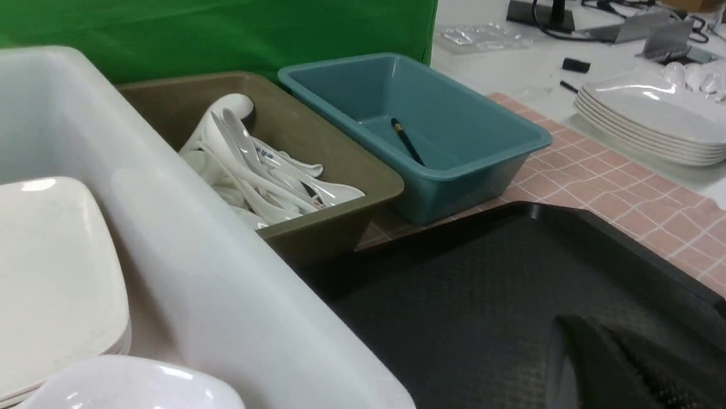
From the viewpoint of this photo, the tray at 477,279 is 58.3 centimetres away.
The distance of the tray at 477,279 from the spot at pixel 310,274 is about 17.0 centimetres.
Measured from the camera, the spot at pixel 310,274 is 55.0 centimetres away.
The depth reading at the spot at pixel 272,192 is 55.9 centimetres.
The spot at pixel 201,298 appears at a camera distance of 40.2 centimetres.
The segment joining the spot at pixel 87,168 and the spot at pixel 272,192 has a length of 16.7 centimetres.
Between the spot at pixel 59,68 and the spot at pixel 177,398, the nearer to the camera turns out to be the spot at pixel 177,398.
